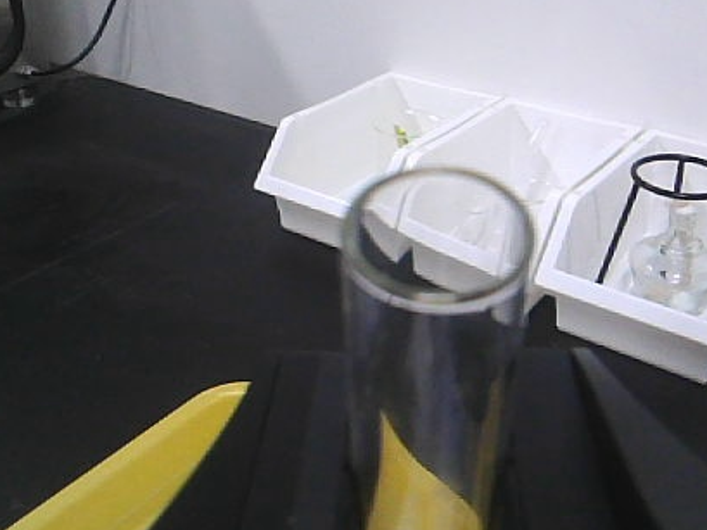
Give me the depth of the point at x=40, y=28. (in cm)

133.0 cm

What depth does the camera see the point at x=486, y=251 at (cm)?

9.4 cm

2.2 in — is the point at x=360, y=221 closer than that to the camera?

no

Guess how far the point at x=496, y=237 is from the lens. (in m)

0.095 m

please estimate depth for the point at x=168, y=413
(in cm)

65.7 cm

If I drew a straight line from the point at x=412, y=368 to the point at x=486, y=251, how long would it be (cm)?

1.6 cm

